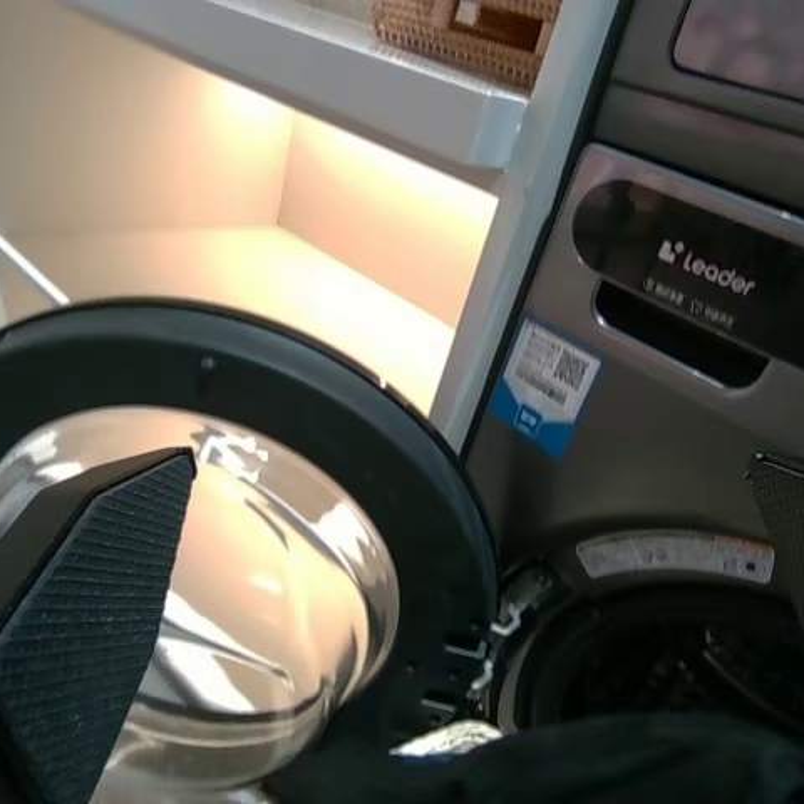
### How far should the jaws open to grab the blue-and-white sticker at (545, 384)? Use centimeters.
5.5 centimeters

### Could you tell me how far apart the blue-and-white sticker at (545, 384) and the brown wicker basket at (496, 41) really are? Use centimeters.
30.4 centimeters

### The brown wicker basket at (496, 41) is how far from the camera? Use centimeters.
52.9 centimeters

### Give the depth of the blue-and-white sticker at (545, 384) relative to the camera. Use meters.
0.422 meters

